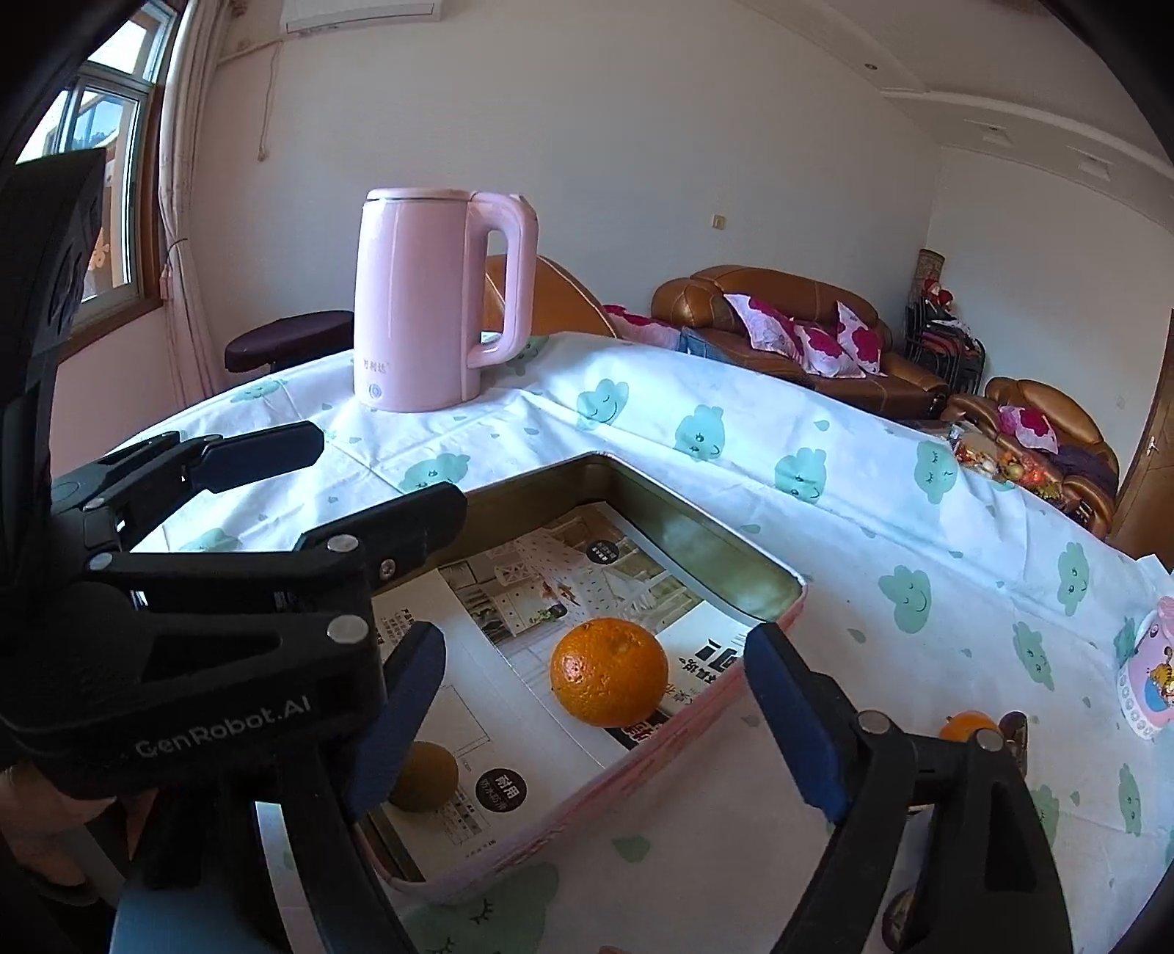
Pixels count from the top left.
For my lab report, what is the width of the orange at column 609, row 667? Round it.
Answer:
approx. 0.05 m
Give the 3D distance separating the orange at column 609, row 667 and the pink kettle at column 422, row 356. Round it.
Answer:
approx. 0.34 m
